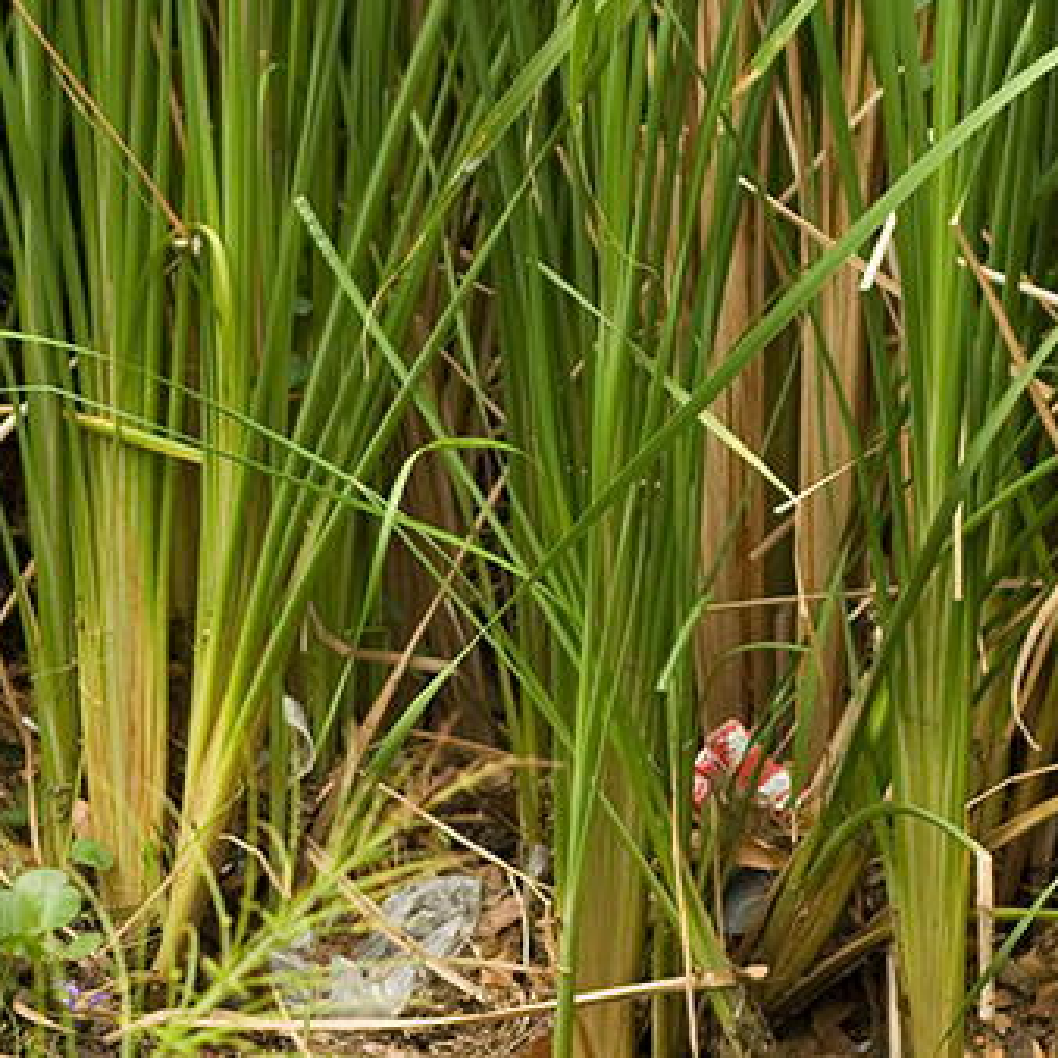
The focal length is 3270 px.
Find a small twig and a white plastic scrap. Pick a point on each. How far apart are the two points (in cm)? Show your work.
Small twig: at (439, 1025), depth ≈ 201.7 cm
White plastic scrap: at (383, 953), depth ≈ 216.5 cm
Difference in the image plane ≈ 4.1 cm
Depth difference = 216.5 - 201.7 = 14.8 cm
Straight-line distance = sqrt(difference in the image plane^2 + depth difference^2) = sqrt(4.1^2 + 14.8^2) = 15.4 cm
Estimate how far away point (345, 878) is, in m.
2.141
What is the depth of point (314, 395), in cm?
198.4
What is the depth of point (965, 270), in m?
1.765
